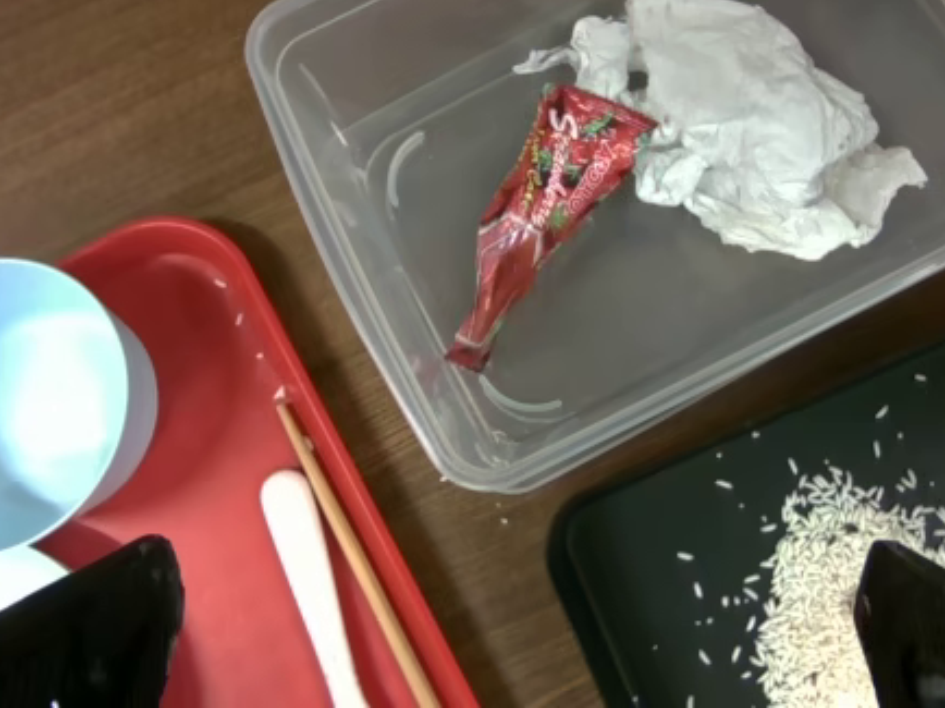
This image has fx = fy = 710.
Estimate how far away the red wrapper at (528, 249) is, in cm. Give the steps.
Physical size ~ 13.4 cm
Edge pixels: (469, 369), (605, 98)
Apparent size = sqrt((605 - 469)**2 + (369 - 98)**2) = 303 px
Distance from the camera = focal length * physical size / apparent size = 710 * 13.4 / 303 = 31.4 cm
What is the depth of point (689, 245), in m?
0.327
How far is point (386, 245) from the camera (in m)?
0.331
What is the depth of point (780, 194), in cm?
27.1
